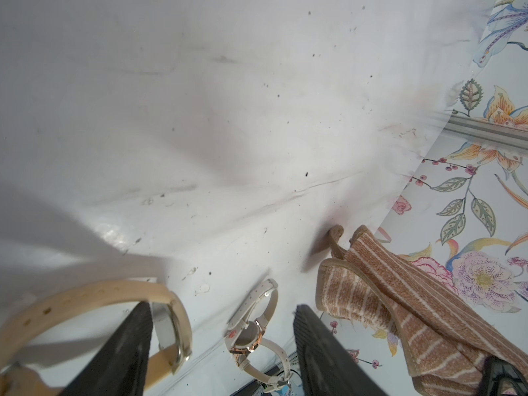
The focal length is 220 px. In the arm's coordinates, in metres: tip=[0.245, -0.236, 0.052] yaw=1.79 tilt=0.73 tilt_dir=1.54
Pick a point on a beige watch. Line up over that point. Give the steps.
Beige watch: pixel (61, 307)
Spot straight below the gripper: (182, 257)
Error right in the picture ≈ -0.049 m
Error up in the picture ≈ 0.019 m (measured in the arm's xy plane; from this camera angle, the point appears below the landing spot)
Picture right, in the arm's axes = (cos(yaw), sin(yaw)) = (cos(1.79), sin(1.79)) = (-0.217, 0.976)
Picture up, in the arm's axes = (-sin(yaw), cos(yaw)) = (-0.976, -0.217)
Move = error right · picture right + error up · picture up = -0.049 · (-0.217, 0.976) + 0.019 · (-0.976, -0.217) = (-0.008, -0.052) m
Target = tip + move = (0.245, -0.236) + (-0.008, -0.052) = (0.237, -0.288) m
Length of the move = √((-0.008)² + (-0.052)²) = 0.053 m
Lined up before moving (within 0.02 m)? 0.053 ≥ 0.02, so no
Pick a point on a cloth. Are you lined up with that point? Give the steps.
Cloth: pixel (376, 290)
Spot straight below the gripper: (182, 257)
Error right in the picture ≈ 0.154 m
Error up in the picture ≈ -0.101 m
Picture right, in the arm's axes = (cos(yaw), sin(yaw)) = (cos(1.79), sin(1.79)) = (-0.217, 0.976)
Picture up, in the arm's axes = (-sin(yaw), cos(yaw)) = (-0.976, -0.217)
Move = error right · picture right + error up · picture up = 0.154 · (-0.217, 0.976) + (-0.101) · (-0.976, -0.217) = (0.065, 0.172) m
Target = tip + move = (0.245, -0.236) + (0.065, 0.172) = (0.310, -0.064) m
Length of the move = √(0.065² + 0.172²) = 0.184 m
Lined up (within 0.02 m)? 0.184 ≥ 0.02, so no
